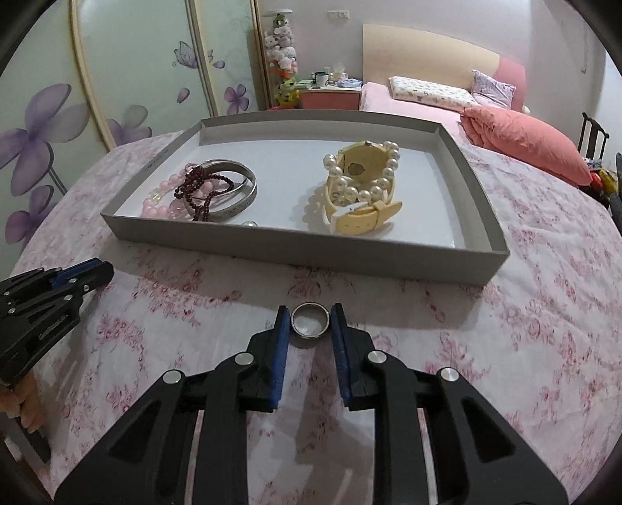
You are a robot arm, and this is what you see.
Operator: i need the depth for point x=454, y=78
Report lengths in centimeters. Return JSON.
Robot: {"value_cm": 128.8}
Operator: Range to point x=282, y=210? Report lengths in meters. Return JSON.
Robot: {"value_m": 0.187}
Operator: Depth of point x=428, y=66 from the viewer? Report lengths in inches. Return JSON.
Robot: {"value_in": 51.3}
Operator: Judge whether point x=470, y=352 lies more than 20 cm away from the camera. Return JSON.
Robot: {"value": false}
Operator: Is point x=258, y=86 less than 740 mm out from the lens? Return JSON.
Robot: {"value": false}
